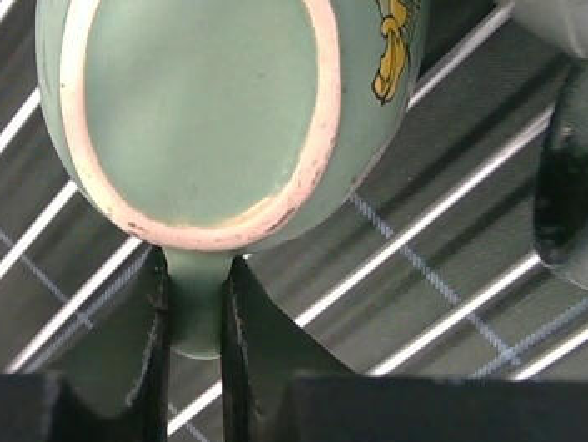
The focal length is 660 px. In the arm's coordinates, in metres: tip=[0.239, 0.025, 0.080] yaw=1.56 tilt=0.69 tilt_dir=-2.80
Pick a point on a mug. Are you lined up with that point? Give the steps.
Mug: at (232, 15)
Where the gripper would land if it went straight down: (255, 196)
Gap right in the image: about 0.017 m (as if seen from straight overhead; perspective puts the point's pixel left of the landing spot)
Gap up in the image: about 0.055 m
Image right, in the arm's axes = (cos(yaw), sin(yaw)) = (cos(1.56), sin(1.56)) = (0.011, 1.000)
Image up, in the arm's axes = (-sin(yaw), cos(yaw)) = (-1.000, 0.011)
Move = gap right * image right + gap up * image up = 0.017 * (0.011, 1.000) + 0.055 * (-1.000, 0.011) = (-0.055, 0.018) m
Goal = tip + move = (0.239, 0.025) + (-0.055, 0.018) = (0.184, 0.043) m
Distance to move = sqrt((-0.055)^2 + 0.018^2) = 0.058 m
Lined up (within 0.02 m)? 0.058 >= 0.02, so no
